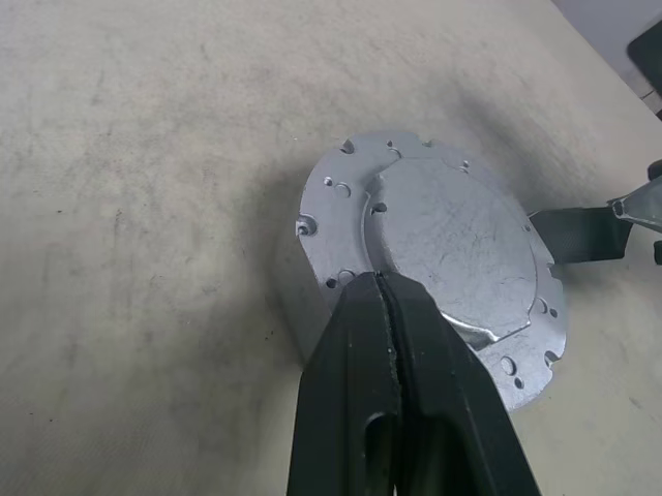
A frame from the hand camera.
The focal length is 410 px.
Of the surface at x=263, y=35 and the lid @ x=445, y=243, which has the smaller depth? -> The lid @ x=445, y=243.
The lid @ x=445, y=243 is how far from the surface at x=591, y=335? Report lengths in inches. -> About 4.2in.
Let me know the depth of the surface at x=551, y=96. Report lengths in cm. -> About 31.8cm.
